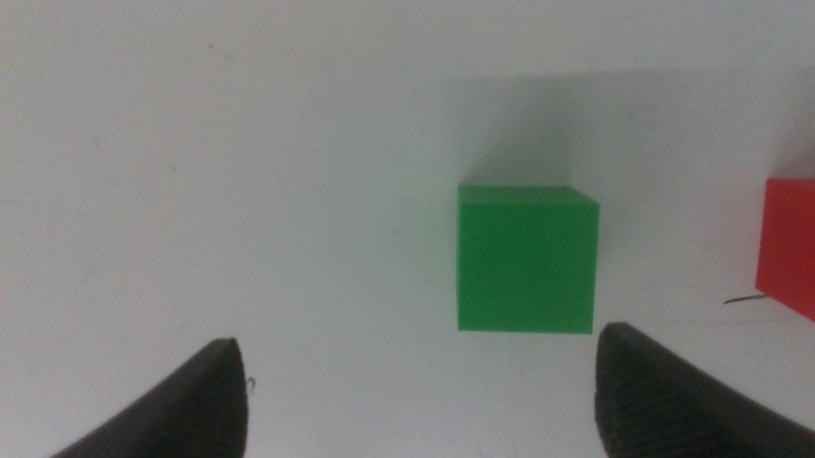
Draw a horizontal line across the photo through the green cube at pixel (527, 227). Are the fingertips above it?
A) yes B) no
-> B
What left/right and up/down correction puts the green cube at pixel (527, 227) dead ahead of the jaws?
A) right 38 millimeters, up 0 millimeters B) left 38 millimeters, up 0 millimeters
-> A
